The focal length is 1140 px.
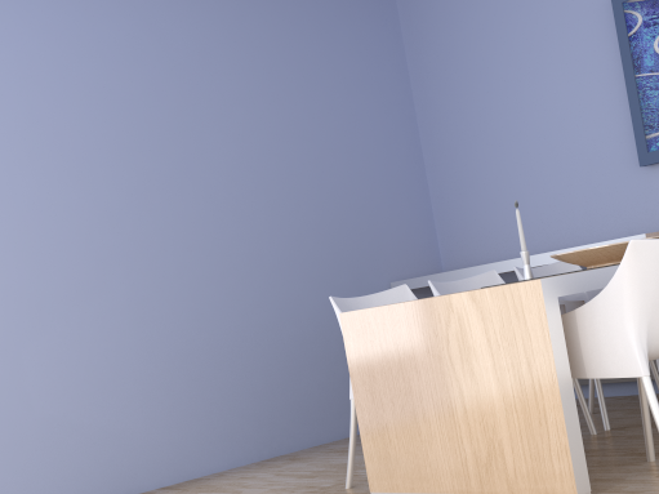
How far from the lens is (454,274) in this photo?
6495 mm

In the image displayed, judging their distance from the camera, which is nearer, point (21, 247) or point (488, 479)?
point (488, 479)

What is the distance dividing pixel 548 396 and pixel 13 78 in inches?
126

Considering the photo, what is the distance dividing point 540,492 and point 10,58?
3366mm

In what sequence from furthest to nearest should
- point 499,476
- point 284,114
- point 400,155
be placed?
point 400,155 → point 284,114 → point 499,476

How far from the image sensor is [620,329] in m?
3.60

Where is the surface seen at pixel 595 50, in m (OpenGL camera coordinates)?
(1.42, 1.04, -6.20)

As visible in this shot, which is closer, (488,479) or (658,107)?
(488,479)

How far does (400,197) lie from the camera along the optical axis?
7.06m

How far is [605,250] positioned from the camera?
176 inches

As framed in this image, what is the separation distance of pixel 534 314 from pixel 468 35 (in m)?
3.53

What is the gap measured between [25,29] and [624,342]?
344 cm

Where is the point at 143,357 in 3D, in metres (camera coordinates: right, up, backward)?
(-0.94, -0.56, -5.76)

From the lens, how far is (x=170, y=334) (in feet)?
19.3

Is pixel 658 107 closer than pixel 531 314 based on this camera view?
No

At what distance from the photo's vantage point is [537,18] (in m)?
6.47

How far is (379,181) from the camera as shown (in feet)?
22.9

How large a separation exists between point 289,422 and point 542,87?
2346 millimetres

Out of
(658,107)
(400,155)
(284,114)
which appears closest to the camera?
(658,107)

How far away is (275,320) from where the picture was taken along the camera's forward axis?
632cm

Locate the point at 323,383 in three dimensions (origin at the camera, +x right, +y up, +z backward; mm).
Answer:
(-36, -777, -6457)

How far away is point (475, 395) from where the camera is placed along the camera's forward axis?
12.7 ft

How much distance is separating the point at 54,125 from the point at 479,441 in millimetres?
2856
